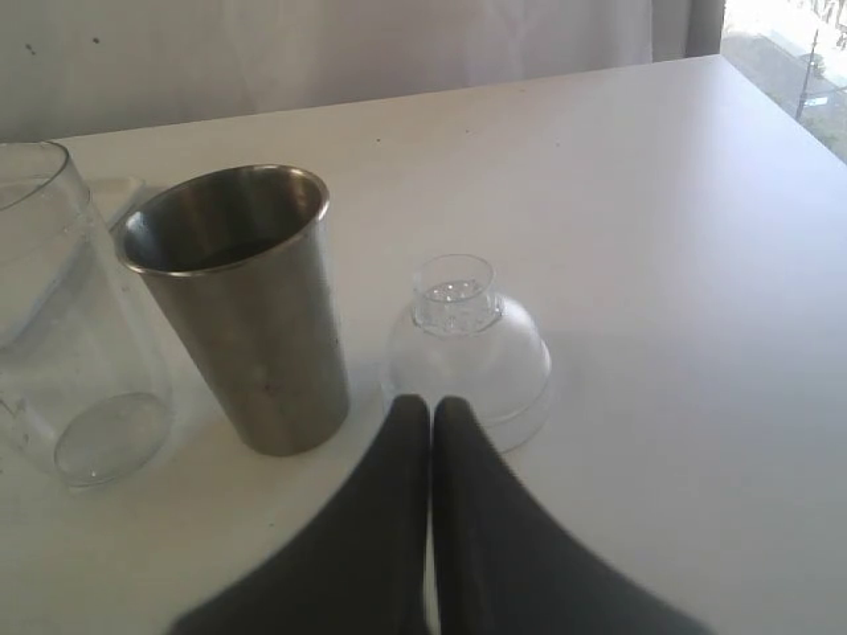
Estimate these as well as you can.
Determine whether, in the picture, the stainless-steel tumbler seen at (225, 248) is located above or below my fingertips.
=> above
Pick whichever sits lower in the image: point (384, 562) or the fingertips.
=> point (384, 562)
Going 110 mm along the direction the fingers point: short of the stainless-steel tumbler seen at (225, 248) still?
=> yes
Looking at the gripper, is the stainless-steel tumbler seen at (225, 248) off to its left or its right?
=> left
